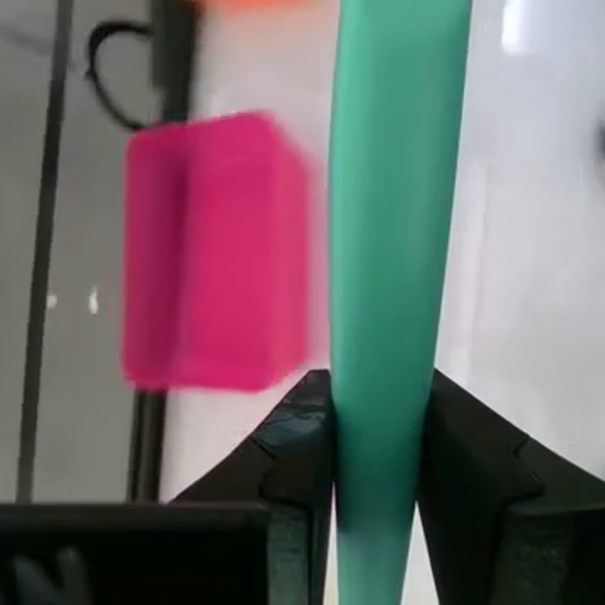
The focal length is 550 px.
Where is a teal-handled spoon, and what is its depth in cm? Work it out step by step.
Pixel: (394, 219)
Endpoints: (332, 296), (440, 305)
Span in the image = √((440 − 332)² + (305 − 296)²) = 108 px
True span ≈ 1.6 cm
Distance from the camera = focal length × true span ÷ span in the image = 550 × 1.6 ÷ 108 = 8.1 cm
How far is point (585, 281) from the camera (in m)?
0.334
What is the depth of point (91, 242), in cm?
160.1
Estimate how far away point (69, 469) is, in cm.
161.8
